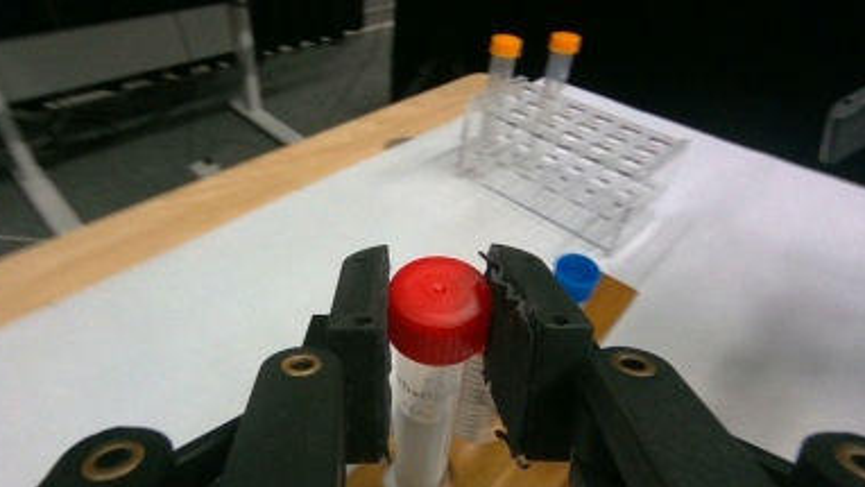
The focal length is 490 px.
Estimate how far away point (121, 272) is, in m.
0.335
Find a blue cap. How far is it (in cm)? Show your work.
Location: (576, 275)
Edge pixels: (560, 257), (594, 290)
Size in pixels = √((594 - 560)² + (290 - 257)²) = 47 px
True size ≈ 1.7 cm
Distance from the camera = focal length · true size / size in pixels = 490 · 1.7 / 47 = 17.7 cm
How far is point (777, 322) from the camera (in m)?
0.332
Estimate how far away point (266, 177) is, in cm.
46.8
